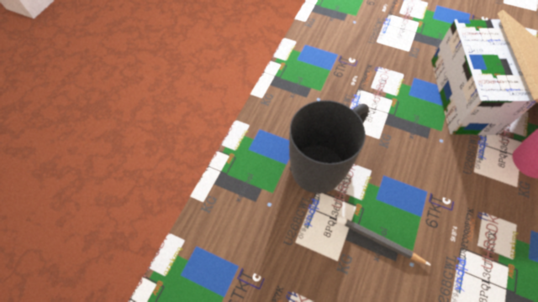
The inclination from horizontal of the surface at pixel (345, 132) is 87 deg.
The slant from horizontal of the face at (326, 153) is 0 deg.
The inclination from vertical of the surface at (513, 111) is 0 deg.
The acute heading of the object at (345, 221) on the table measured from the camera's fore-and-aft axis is 59 deg.
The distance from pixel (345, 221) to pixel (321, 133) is 10.1 centimeters.
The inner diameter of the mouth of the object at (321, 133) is 7.0 centimeters.
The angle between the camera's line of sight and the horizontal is 62 deg.
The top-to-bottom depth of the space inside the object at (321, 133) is 8.3 centimeters.
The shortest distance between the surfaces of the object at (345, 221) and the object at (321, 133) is 2.9 centimeters.
